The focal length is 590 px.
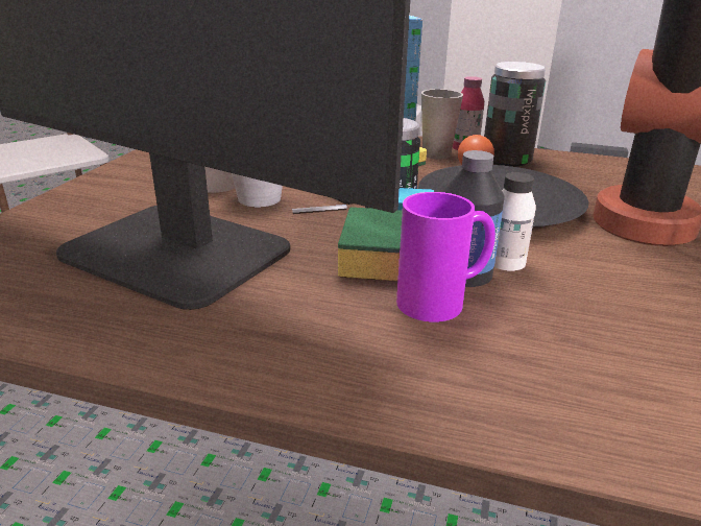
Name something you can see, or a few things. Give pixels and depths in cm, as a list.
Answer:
- monitor (210,109): 55.7 cm
- sponge (370,244): 61.4 cm
- cup (439,121): 95.9 cm

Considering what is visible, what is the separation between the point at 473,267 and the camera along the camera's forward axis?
593 millimetres

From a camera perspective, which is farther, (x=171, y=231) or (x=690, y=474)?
(x=171, y=231)

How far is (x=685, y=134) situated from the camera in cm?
67.1

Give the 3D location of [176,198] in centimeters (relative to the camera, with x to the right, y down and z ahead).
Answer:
(-18.9, -7.0, 64.8)

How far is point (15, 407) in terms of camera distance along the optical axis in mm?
1765

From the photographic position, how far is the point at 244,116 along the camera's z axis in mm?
539

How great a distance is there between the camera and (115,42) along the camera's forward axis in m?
0.59

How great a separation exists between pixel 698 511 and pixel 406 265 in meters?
0.29

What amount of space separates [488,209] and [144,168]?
0.58m

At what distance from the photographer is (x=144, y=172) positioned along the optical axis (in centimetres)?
90.9

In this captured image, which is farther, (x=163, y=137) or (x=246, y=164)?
(x=163, y=137)

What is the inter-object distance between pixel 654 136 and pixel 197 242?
0.54m

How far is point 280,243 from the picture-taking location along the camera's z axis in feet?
2.23

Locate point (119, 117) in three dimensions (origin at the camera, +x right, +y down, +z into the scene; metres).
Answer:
(-0.243, -0.153, 0.628)

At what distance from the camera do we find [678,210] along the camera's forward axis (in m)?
0.72

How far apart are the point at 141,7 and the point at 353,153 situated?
25.0cm

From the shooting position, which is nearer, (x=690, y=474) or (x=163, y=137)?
(x=690, y=474)
